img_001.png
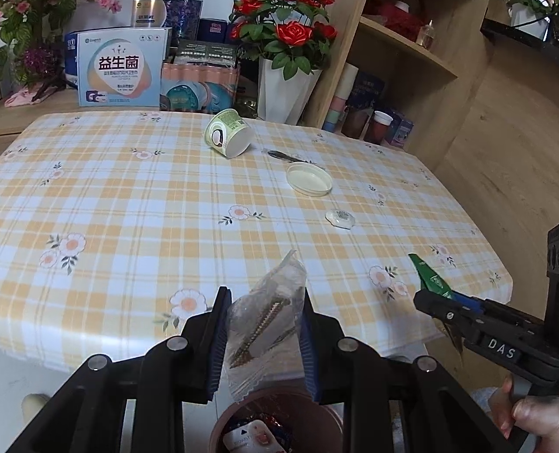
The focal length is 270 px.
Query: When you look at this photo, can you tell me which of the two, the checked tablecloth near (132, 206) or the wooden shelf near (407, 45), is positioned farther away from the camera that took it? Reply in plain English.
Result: The more distant is the wooden shelf.
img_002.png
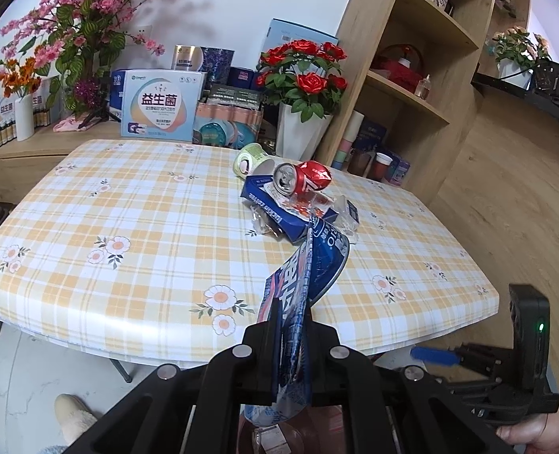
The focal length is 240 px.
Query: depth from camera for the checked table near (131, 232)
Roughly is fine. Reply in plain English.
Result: I'd estimate 32 cm.
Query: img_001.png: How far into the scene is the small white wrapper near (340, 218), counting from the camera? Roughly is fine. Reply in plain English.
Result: The camera is 42 cm from the small white wrapper near (340, 218).
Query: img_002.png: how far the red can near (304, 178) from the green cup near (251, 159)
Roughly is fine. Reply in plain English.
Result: Approximately 16 cm.
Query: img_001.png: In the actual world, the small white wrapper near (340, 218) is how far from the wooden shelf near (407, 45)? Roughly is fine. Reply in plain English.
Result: Roughly 57 cm.
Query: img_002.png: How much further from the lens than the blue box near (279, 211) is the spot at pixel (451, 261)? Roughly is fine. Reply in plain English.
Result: That's about 15 cm.
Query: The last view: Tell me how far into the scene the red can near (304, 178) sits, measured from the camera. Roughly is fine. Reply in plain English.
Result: Looks like 39 cm.
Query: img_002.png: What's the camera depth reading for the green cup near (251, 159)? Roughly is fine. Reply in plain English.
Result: 49 cm or so.
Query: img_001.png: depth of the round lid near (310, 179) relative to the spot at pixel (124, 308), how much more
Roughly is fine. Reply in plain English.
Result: 27 cm behind.
